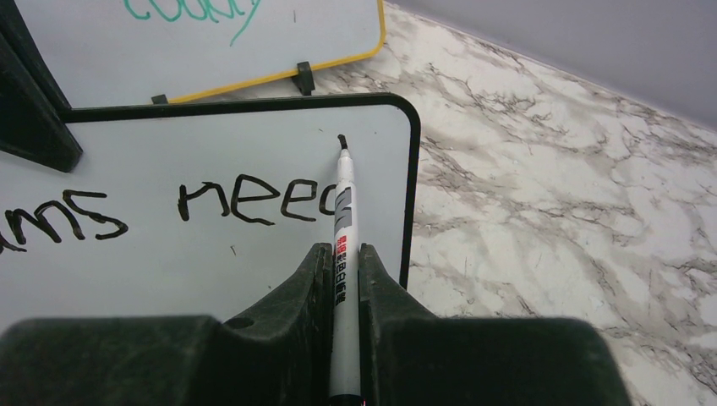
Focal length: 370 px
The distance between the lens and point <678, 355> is 14.2 in.
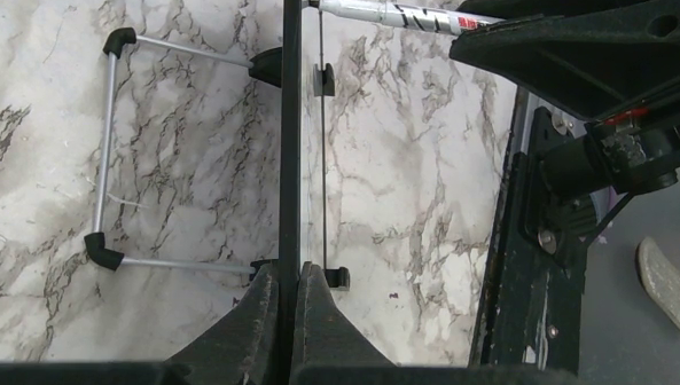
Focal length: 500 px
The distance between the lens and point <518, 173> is 21.6 in.
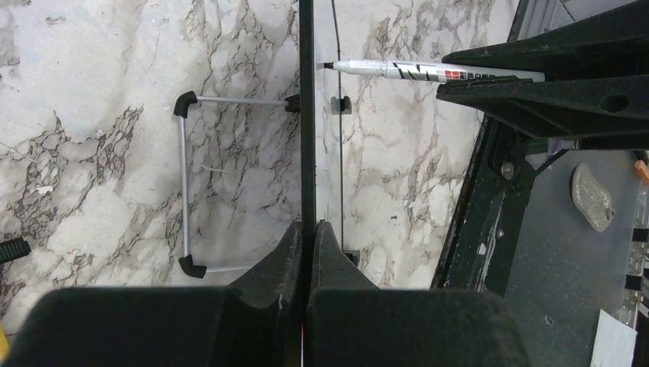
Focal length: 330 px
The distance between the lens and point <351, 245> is 14.4 in.
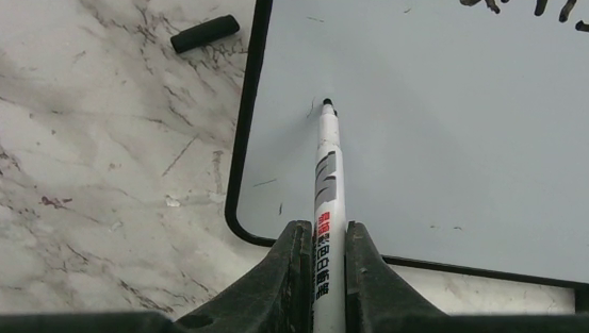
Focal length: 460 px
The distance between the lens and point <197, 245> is 10.2 in.
